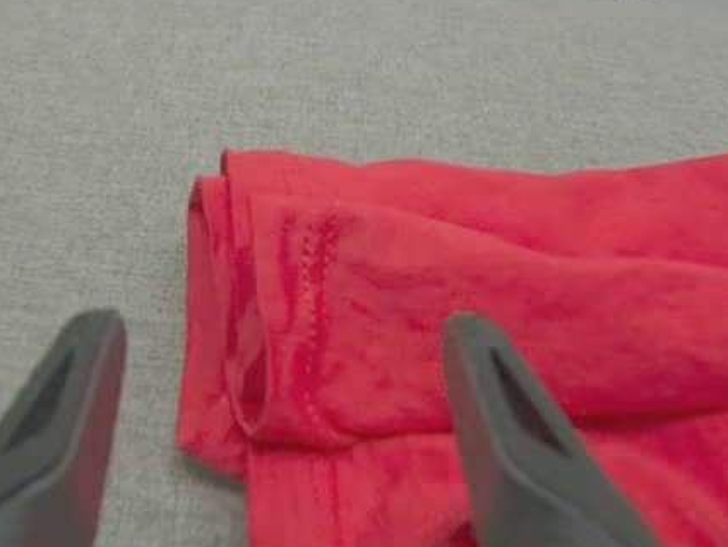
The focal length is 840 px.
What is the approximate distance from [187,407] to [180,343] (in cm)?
2.3

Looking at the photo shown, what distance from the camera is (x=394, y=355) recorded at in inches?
6.35

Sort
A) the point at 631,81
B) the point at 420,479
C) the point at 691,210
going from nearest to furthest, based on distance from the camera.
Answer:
the point at 420,479 < the point at 691,210 < the point at 631,81

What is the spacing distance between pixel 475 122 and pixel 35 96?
0.143m

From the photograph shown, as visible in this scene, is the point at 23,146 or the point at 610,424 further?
the point at 23,146

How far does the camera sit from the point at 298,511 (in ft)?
0.479

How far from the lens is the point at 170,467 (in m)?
0.166

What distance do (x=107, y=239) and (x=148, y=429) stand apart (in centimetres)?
6.3

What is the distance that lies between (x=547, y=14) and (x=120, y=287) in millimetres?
239

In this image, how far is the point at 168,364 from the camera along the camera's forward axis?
18.4cm

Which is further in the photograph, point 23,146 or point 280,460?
point 23,146

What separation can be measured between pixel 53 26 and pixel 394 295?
0.704 ft

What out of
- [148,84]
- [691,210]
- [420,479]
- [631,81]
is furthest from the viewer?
[631,81]

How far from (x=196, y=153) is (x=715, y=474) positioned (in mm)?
162

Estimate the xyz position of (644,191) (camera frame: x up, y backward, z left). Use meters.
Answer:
(0.021, -0.222, -0.072)

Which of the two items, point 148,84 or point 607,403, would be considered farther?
point 148,84

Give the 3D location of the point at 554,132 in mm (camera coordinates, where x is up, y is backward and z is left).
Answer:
(46, -276, -61)

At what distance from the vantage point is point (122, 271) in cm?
20.5

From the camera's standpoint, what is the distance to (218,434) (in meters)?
0.159

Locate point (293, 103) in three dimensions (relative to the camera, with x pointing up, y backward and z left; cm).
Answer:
(5.6, -27.7, 2.3)

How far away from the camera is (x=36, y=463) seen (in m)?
0.075

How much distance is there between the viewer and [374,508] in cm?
14.8

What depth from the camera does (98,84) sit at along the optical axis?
27.6 cm
